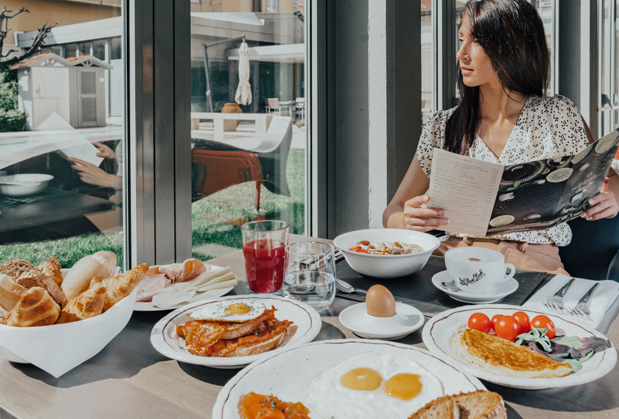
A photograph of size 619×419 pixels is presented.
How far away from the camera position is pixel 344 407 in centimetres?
63

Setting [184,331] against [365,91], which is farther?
[365,91]

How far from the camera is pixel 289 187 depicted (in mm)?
2287

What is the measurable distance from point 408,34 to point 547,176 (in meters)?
1.36

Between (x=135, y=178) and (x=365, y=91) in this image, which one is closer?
(x=135, y=178)

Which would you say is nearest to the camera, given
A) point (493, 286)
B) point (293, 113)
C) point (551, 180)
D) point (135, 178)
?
point (493, 286)

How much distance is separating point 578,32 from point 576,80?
41 centimetres

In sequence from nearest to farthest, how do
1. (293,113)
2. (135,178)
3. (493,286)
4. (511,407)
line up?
(511,407) → (493,286) → (135,178) → (293,113)

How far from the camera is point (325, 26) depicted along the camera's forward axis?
235cm

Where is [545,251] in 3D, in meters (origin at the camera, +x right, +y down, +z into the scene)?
(0.76, 0.14, 1.62)

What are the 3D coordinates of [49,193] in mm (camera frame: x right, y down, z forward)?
(-734, -45, 1414)

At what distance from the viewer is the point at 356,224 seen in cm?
249

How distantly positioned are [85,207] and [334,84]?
1.37 m

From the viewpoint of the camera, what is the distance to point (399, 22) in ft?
7.60

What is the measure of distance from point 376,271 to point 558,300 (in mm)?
380

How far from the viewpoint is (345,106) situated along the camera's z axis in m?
2.44

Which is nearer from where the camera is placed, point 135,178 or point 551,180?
point 551,180

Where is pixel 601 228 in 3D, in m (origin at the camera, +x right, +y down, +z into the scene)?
(0.97, 0.06, 1.66)

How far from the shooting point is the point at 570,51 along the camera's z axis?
4.50 m

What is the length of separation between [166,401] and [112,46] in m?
1.16

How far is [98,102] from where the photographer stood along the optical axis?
148cm

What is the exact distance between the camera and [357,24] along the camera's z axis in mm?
2346

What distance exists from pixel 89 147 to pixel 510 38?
1.40 meters
